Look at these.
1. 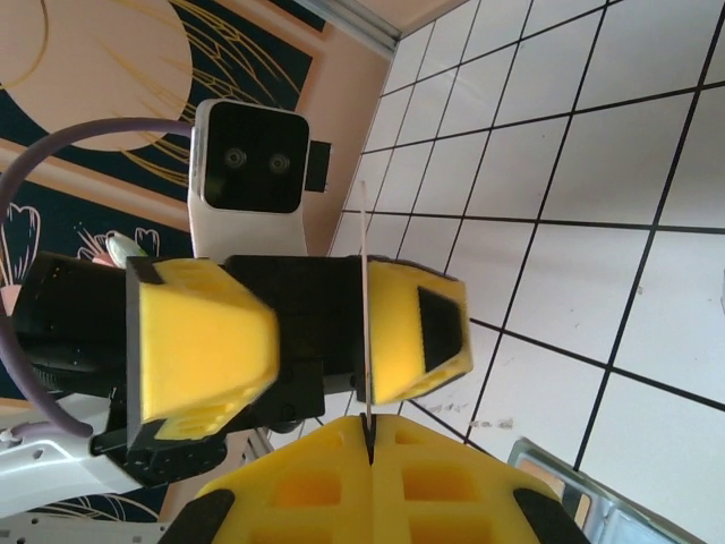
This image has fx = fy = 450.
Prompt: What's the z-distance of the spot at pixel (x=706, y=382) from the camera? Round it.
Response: The depth of the spot at pixel (x=706, y=382) is 10 inches.

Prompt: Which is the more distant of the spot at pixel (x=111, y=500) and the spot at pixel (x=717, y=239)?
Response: For the spot at pixel (x=111, y=500) versus the spot at pixel (x=717, y=239), the deeper object is the spot at pixel (x=111, y=500).

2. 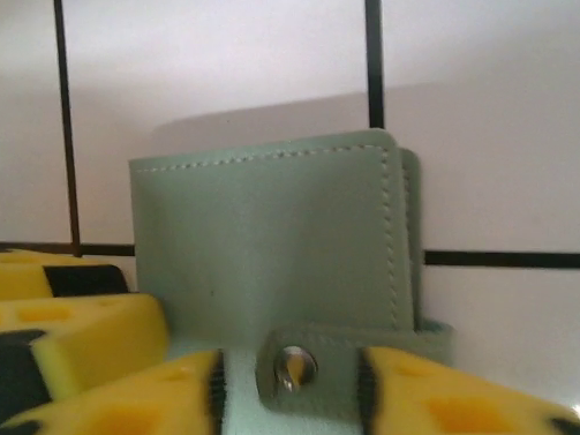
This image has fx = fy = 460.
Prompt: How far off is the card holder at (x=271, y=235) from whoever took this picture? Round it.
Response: The card holder at (x=271, y=235) has a depth from the camera of 4 inches.

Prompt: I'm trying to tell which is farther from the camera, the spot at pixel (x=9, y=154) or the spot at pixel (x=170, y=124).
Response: Of the spot at pixel (x=9, y=154) and the spot at pixel (x=170, y=124), the camera is farther from the spot at pixel (x=9, y=154).

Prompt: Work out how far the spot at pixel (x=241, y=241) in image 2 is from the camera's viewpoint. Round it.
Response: The camera's distance to the spot at pixel (x=241, y=241) in image 2 comes out to 4 inches.

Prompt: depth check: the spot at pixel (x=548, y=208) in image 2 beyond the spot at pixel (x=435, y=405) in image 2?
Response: yes

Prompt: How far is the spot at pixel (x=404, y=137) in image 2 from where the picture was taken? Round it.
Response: The distance between the lens and the spot at pixel (x=404, y=137) in image 2 is 4 inches.

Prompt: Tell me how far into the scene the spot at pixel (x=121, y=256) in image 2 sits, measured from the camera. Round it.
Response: The spot at pixel (x=121, y=256) in image 2 has a depth from the camera of 6 inches.

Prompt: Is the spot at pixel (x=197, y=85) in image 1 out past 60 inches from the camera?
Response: no

